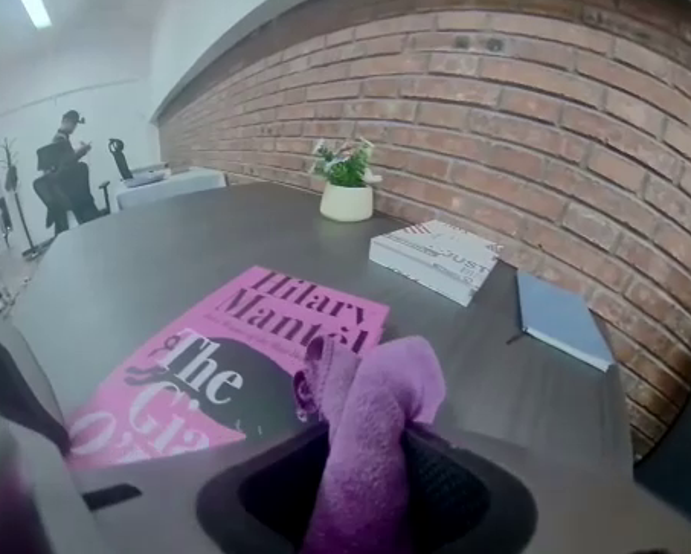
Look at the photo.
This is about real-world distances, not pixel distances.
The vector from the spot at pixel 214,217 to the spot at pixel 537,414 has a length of 665 mm.
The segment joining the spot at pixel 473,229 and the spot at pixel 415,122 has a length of 284 mm.
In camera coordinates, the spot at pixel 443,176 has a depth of 482 mm.
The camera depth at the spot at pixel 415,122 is 486 mm.
